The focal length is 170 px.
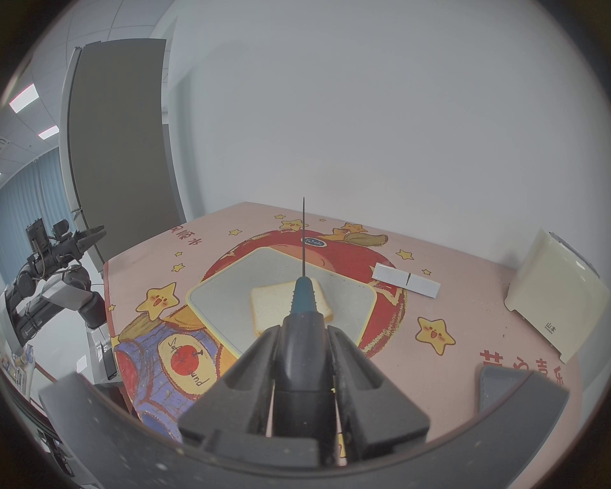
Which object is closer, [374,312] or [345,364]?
[345,364]

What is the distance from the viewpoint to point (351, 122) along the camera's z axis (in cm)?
34.8

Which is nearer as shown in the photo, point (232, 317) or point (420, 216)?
point (232, 317)

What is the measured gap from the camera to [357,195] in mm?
427

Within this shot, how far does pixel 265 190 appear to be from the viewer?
585 millimetres

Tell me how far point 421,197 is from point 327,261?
0.931 ft

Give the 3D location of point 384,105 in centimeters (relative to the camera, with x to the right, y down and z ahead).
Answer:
(18.7, -32.6, 29.1)

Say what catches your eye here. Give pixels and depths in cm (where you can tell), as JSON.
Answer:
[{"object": "cream toaster", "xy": [558, 293]}, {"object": "grey cutting board", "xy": [222, 297], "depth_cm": 22.2}, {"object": "black knife", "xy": [303, 242]}]

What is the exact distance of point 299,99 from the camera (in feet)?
1.25

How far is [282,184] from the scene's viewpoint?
21.12 inches

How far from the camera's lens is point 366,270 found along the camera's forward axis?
282 millimetres

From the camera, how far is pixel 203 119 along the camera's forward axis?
591 mm

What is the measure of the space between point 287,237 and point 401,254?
0.26 meters

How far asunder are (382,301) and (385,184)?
29.7 cm

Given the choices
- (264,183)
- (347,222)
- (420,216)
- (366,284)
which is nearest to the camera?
(366,284)

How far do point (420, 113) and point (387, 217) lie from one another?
0.887ft

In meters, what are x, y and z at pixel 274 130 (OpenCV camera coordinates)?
(-0.097, -0.365, 0.461)

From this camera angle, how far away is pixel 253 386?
0.153ft
